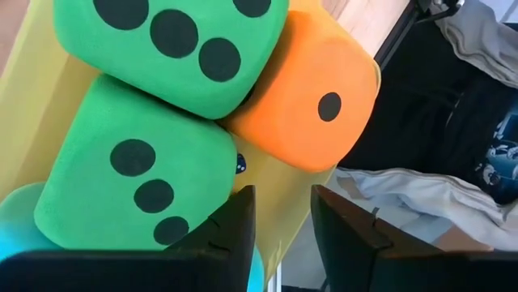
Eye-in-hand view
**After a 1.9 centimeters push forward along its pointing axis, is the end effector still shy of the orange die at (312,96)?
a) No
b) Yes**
b)

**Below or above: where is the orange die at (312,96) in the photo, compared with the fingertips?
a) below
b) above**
b)

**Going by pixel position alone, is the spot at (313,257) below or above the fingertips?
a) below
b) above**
a)

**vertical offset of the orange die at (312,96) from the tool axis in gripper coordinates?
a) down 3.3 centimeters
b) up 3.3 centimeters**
b)

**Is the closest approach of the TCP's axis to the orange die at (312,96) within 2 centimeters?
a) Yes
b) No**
b)

